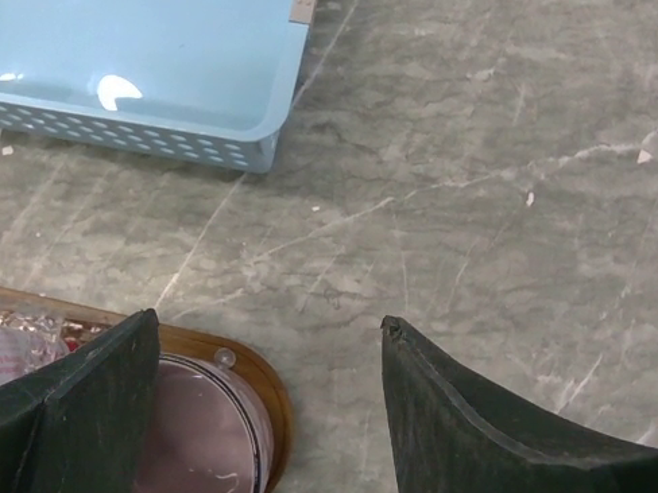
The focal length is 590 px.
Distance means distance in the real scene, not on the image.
- Please compute the straight-line distance between the spot at pixel (279, 411) and the spot at pixel (246, 12).
- 9.9in
- What distance separates the spot at pixel (620, 371) from the camera?
- 13.6in
- Could you check if the spot at pixel (453, 423) is closer to the camera than 7in? Yes or no?
- yes
- Give me the range from the camera to the purple cup at (178, 472).
- 11.7in
